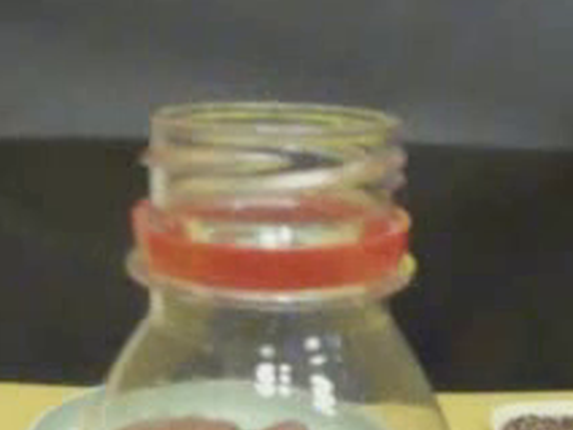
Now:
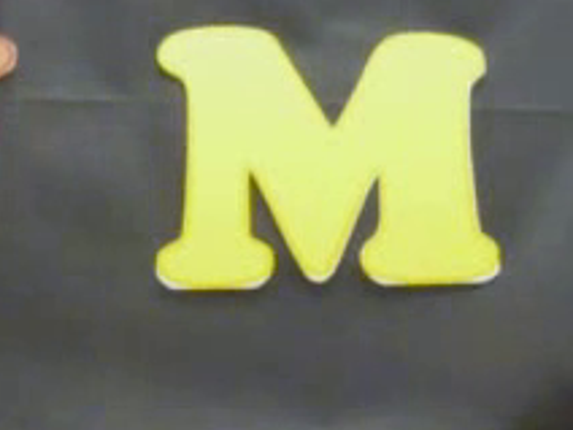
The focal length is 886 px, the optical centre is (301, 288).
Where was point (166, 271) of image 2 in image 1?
out of view
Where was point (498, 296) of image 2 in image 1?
out of view
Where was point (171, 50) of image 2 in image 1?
out of view
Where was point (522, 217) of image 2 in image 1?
out of view
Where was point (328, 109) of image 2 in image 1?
out of view
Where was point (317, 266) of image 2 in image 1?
out of view
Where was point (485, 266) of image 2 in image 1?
out of view
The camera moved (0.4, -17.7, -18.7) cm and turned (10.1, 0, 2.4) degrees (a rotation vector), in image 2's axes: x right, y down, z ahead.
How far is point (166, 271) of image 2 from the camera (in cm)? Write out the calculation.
Match in image 1: out of view, so can't triangulate
Estimated depth: about 83.8 cm
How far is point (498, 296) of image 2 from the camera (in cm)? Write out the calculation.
Match in image 1: out of view, so can't triangulate
Estimated depth: about 88.2 cm
